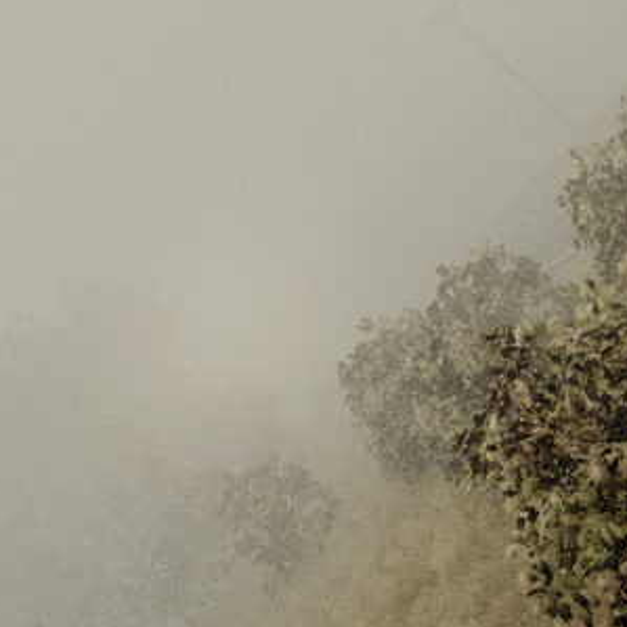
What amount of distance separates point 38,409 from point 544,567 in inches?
1102

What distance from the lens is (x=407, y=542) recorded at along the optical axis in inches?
519

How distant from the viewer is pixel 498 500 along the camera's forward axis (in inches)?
425

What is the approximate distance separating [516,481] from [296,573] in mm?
16802

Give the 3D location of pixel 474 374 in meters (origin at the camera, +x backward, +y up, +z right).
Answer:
(-11.38, -0.96, 2.65)

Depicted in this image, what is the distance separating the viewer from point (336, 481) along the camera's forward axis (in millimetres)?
27906

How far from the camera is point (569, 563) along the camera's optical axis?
192 inches

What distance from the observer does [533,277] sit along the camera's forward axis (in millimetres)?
15006

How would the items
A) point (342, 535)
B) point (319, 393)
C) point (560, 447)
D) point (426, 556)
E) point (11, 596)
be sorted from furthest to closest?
point (319, 393) > point (11, 596) > point (342, 535) > point (426, 556) > point (560, 447)

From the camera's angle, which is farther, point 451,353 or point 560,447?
point 451,353

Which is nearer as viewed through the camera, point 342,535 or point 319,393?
point 342,535

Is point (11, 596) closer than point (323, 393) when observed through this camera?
Yes

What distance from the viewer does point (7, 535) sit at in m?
25.5

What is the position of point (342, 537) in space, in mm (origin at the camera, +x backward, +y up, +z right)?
(-19385, -6170, 765)

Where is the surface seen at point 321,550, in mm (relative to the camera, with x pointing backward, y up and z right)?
(-20600, -6929, 190)

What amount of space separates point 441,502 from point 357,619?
2718mm

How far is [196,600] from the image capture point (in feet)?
89.6

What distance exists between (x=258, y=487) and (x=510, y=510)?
57.3ft

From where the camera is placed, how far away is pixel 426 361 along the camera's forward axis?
11837 millimetres

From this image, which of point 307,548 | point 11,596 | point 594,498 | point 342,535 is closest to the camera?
point 594,498

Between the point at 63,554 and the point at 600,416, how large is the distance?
1058 inches
